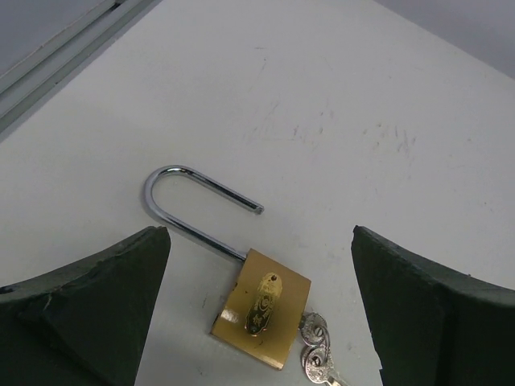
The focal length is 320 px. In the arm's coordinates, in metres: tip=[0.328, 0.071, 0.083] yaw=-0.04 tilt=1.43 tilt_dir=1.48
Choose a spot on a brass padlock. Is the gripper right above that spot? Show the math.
Brass padlock: pixel (261, 309)
Going straight down, the gripper lands at: (229, 272)
Offset right in the picture ≈ 0.017 m
Offset up in the picture ≈ -0.023 m
Picture right, in the arm's axes = (cos(yaw), sin(yaw)) = (cos(-0.04), sin(-0.04)) = (0.999, -0.040)
Picture up, in the arm's axes = (-sin(yaw), cos(yaw)) = (0.040, 0.999)
Move = offset right * picture right + offset up * picture up = 0.017 * (0.999, -0.040) + (-0.023) * (0.040, 0.999) = (0.016, -0.024) m
Goal = tip + move = (0.328, 0.071) + (0.016, -0.024) = (0.344, 0.047) m
Length of the move = sqrt(0.016^2 + (-0.024)^2) = 0.029 m
Lined up (within 0.02 m)? 0.029 >= 0.02, so no
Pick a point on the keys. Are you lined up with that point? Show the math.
Keys: pixel (315, 359)
Going straight down, the gripper lands at: (229, 272)
Offset right in the picture ≈ 0.056 m
Offset up in the picture ≈ -0.048 m
Picture right, in the arm's axes = (cos(yaw), sin(yaw)) = (cos(-0.04), sin(-0.04)) = (0.999, -0.040)
Picture up, in the arm's axes = (-sin(yaw), cos(yaw)) = (0.040, 0.999)
Move = offset right * picture right + offset up * picture up = 0.056 * (0.999, -0.040) + (-0.048) * (0.040, 0.999) = (0.054, -0.050) m
Goal = tip + move = (0.328, 0.071) + (0.054, -0.050) = (0.382, 0.021) m
Length of the move = sqrt(0.054^2 + (-0.050)^2) = 0.074 m
Lined up (within 0.02 m)? 0.074 >= 0.02, so no
